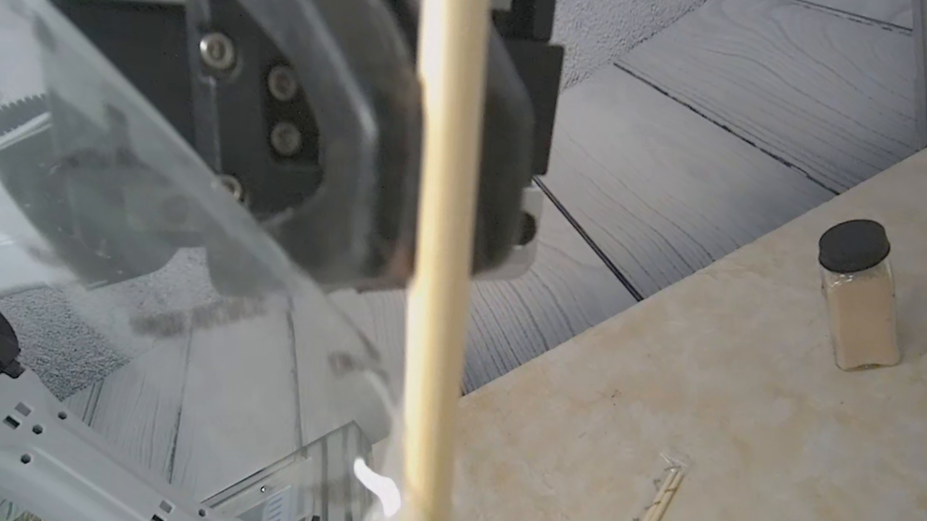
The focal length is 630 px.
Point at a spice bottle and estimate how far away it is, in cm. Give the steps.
Position in the image: (852, 247)
Edge pixels: (851, 221), (865, 368)
Size in the image = sqrt((865 - 851)^2 + (368 - 221)^2) = 148 px
True size: about 10.8 cm
Distance = focal length * true size / size in the image = 630 * 10.8 / 148 = 46.0 cm
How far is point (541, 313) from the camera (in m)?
0.71
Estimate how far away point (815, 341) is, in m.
0.53
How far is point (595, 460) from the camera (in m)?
0.55
